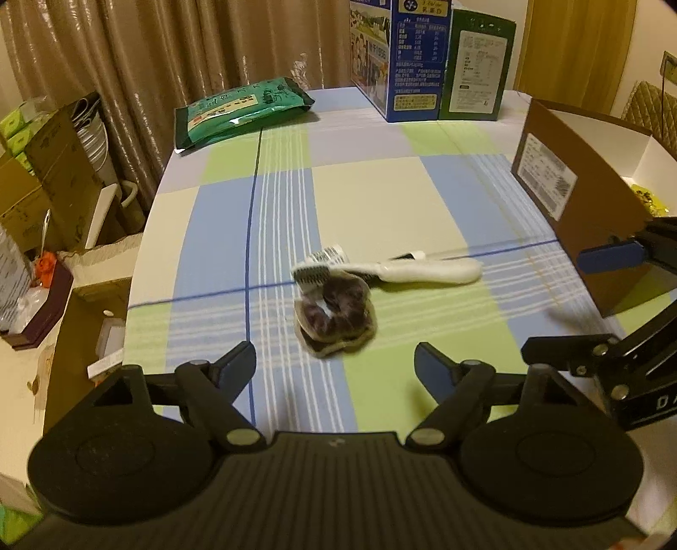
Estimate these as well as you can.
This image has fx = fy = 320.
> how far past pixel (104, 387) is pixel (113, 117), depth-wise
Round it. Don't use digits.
thirty-seven inches
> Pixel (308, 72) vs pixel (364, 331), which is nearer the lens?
pixel (364, 331)
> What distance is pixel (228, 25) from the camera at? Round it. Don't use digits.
thirty-six inches
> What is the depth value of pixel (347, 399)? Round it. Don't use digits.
eight inches
